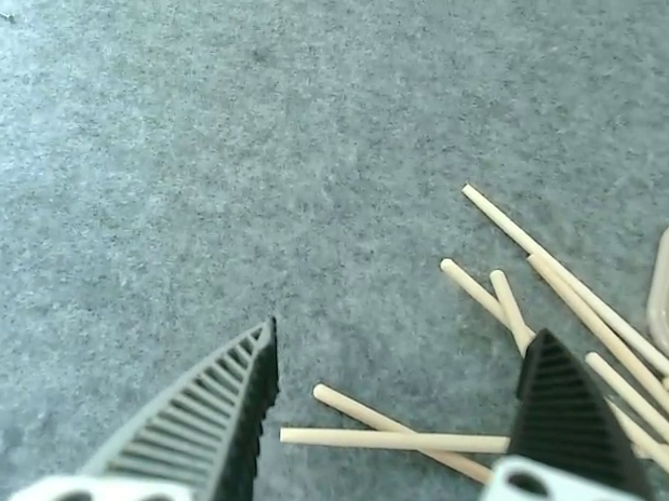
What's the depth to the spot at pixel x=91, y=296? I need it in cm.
18.9
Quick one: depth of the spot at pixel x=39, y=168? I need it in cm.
20.6
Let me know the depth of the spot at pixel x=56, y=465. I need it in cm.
16.8
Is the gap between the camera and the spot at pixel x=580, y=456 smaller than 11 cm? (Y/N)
Y
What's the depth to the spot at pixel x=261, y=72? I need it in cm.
23.2
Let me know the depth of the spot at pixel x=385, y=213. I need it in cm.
20.6
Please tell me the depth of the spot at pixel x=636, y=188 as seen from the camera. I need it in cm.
21.4
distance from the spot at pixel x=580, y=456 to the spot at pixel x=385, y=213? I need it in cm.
13.5
